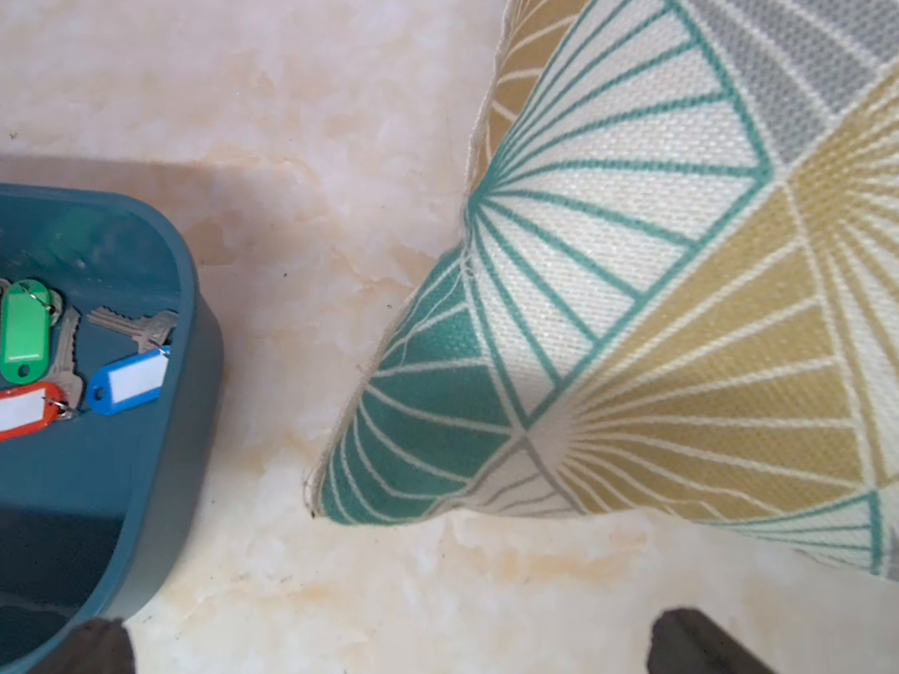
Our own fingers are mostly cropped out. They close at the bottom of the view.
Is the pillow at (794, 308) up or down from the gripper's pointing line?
Up

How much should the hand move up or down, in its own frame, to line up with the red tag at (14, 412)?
5.6 centimeters down

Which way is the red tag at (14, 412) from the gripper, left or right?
Left

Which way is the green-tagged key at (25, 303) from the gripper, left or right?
Left

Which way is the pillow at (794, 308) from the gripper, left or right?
Right

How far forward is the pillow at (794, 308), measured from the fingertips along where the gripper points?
4.8 centimeters

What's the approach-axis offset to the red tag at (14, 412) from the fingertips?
15.4 centimeters

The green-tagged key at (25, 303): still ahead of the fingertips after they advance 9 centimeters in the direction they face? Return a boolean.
True

